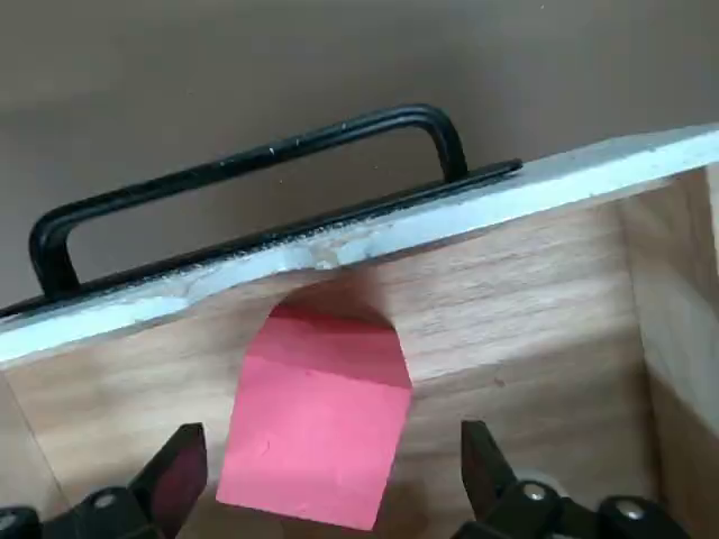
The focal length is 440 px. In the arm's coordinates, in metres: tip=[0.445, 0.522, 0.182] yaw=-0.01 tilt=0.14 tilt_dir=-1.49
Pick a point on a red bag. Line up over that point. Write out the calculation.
Red bag: at (317, 431)
Going straight down, the gripper lands at: (337, 423)
Gap right in the image ≈ -0.007 m
Gap up in the image ≈ 0.002 m
Image right, in the arm's axes = (cos(yaw), sin(yaw)) = (cos(-0.01), sin(-0.01)) = (1.000, -0.010)
Image up, in the arm's axes = (-sin(yaw), cos(yaw)) = (0.010, 1.000)
Move = gap right × image right + gap up × image up = -0.007 × (1.000, -0.010) + 0.002 × (0.010, 1.000) = (-0.007, 0.002) m
Goal = tip + move = (0.445, 0.522) + (-0.007, 0.002) = (0.438, 0.524) m
Length of the move = √((-0.007)² + 0.002²) = 0.007 m
Lined up already (within 0.02 m)? 0.007 < 0.02, so yes
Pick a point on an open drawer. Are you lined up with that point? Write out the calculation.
Open drawer: at (528, 292)
Going straight down, the gripper lands at: (337, 423)
Gap right in the image ≈ 0.089 m
Gap up in the image ≈ 0.029 m
Image right, in the arm's axes = (cos(yaw), sin(yaw)) = (cos(-0.01), sin(-0.01)) = (1.000, -0.010)
Image up, in the arm's axes = (-sin(yaw), cos(yaw)) = (0.010, 1.000)
Move = gap right × image right + gap up × image up = 0.089 × (1.000, -0.010) + 0.029 × (0.010, 1.000) = (0.089, 0.028) m
Goal = tip + move = (0.445, 0.522) + (0.089, 0.028) = (0.534, 0.550) m
Length of the move = √(0.089² + 0.028²) = 0.093 m
Lined up (within 0.02 m)? 0.093 ≥ 0.02, so no
